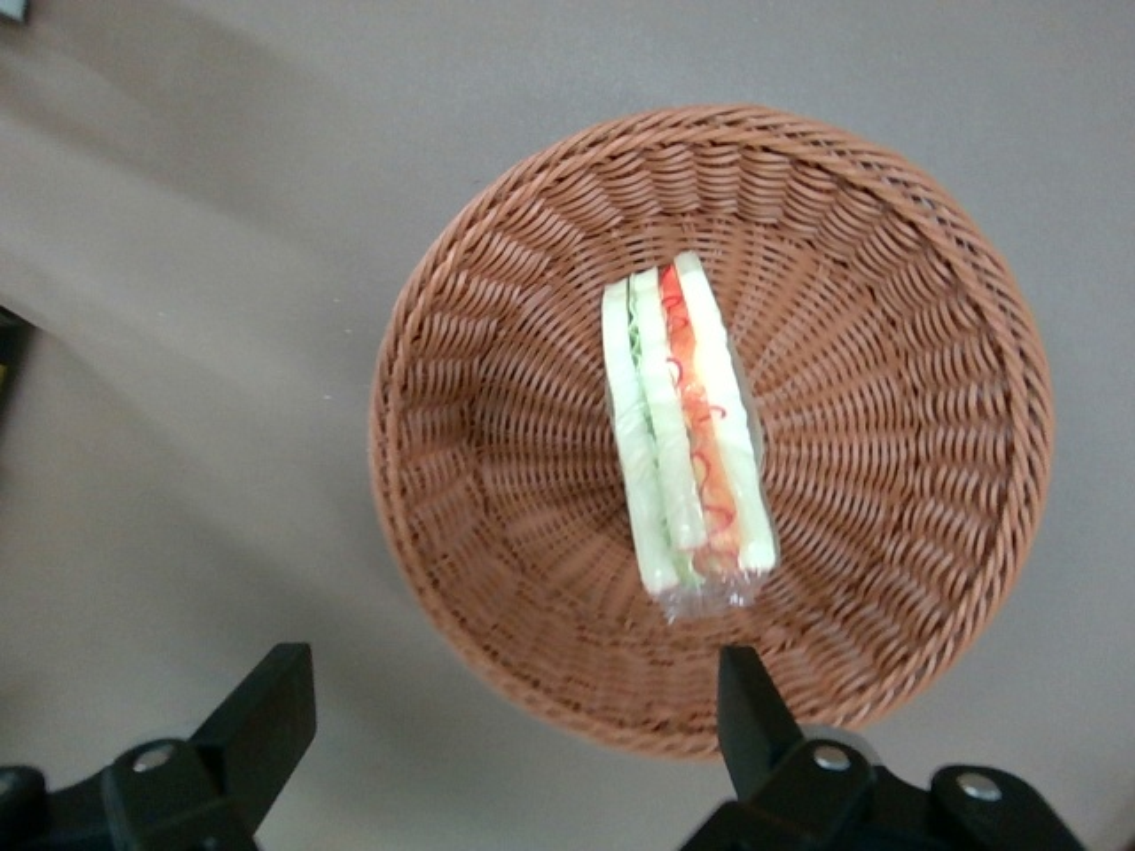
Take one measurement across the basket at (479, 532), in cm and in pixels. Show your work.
Real span ≈ 29.1 cm
Opposite edges: (376, 499), (1044, 358)
Span in the image = sqrt((1044 - 376)^2 + (499 - 358)^2) = 683 px
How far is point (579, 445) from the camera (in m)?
0.347
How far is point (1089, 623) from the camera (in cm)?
34.6
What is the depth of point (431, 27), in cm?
33.1
